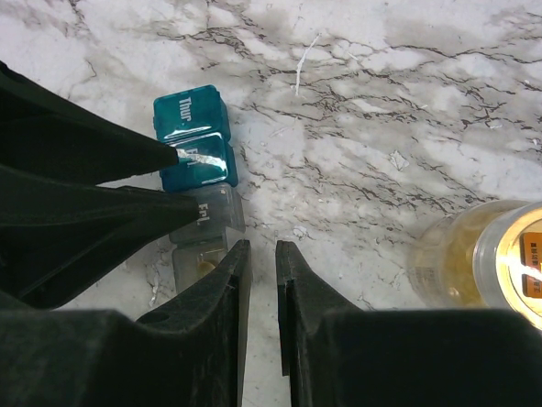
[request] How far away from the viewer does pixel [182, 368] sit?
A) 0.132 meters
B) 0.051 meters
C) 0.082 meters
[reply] B)
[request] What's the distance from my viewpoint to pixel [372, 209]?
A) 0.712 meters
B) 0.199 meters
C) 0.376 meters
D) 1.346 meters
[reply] B)
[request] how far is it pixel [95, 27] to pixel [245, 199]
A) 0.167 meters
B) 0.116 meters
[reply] A)
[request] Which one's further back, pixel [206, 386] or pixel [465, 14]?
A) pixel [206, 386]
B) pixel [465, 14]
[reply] B)
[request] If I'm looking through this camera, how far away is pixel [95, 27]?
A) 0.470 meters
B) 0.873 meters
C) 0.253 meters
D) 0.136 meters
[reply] C)
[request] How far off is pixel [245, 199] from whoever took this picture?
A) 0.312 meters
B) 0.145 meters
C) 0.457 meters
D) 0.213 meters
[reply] D)
